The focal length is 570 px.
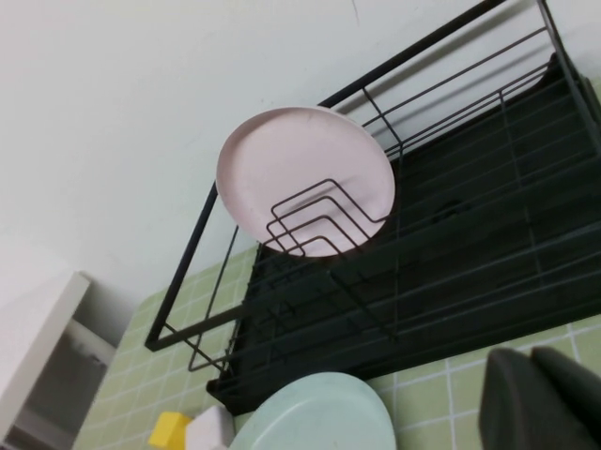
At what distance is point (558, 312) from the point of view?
434mm

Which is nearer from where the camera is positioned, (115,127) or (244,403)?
(244,403)

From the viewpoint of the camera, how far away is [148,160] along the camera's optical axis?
0.803 meters

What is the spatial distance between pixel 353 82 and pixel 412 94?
0.074 m

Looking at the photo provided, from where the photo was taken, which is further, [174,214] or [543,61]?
[174,214]

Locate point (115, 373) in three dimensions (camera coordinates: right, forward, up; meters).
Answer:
(-0.242, 0.757, -0.180)

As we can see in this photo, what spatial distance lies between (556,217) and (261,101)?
14.93 inches

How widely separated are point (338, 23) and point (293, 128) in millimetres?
151

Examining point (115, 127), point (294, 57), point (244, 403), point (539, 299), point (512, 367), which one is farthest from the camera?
point (115, 127)

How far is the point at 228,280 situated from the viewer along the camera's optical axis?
2.452 feet

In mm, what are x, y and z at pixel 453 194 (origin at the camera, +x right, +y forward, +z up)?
(161, 594, 45)

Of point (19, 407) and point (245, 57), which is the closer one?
point (245, 57)

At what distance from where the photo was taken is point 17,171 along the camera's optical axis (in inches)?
33.62

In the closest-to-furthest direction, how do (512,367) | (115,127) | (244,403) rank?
(512,367), (244,403), (115,127)

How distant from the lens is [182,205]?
2.792 ft

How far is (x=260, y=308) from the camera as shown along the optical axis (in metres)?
0.486

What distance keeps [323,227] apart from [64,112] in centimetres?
40.2

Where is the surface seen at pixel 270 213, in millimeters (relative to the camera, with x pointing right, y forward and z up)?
(-31, 638, 27)

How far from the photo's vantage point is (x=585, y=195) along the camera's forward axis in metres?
0.489

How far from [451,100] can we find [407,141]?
7.0 cm

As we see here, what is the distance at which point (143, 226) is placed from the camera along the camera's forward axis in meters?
0.892

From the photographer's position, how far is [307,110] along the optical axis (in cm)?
55.1

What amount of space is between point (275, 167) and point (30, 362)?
555 mm
